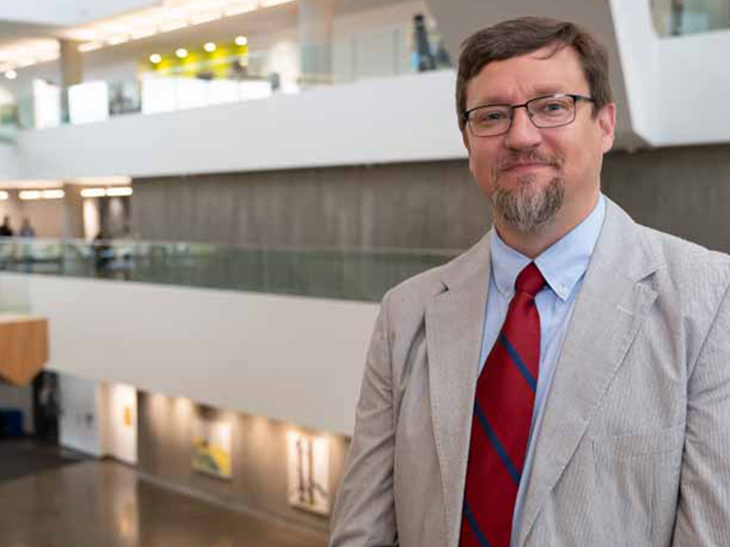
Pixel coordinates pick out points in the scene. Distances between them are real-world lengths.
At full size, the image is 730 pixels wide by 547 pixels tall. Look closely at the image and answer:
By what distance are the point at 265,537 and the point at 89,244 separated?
6.71 m

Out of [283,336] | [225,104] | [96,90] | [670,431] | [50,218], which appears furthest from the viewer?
[50,218]

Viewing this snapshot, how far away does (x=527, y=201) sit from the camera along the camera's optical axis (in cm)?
156

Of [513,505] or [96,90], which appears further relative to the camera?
[96,90]

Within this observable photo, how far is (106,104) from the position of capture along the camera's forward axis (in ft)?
68.2

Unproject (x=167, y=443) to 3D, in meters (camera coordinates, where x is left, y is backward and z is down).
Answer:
(4.11, -18.46, 3.54)

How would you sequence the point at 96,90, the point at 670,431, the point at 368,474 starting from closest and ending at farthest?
the point at 670,431, the point at 368,474, the point at 96,90

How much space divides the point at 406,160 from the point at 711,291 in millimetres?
13580

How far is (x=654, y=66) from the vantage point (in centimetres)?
1096

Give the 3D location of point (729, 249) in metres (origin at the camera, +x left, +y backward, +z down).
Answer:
(-4.78, -11.56, -0.32)

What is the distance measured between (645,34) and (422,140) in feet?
18.0

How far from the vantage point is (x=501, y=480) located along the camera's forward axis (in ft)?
5.10

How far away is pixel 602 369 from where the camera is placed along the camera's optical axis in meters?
1.51

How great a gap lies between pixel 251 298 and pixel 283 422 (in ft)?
9.40

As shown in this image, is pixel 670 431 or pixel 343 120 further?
pixel 343 120

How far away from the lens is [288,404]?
1363 cm

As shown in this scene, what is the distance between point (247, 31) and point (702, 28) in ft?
46.9

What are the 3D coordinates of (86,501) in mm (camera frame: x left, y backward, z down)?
(5359, -17105, 4412)

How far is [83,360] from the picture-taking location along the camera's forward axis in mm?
17773

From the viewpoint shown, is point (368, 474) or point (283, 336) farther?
point (283, 336)

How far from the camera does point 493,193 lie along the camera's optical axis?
161 cm

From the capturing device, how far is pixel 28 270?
63.3ft

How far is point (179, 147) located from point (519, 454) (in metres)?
18.1
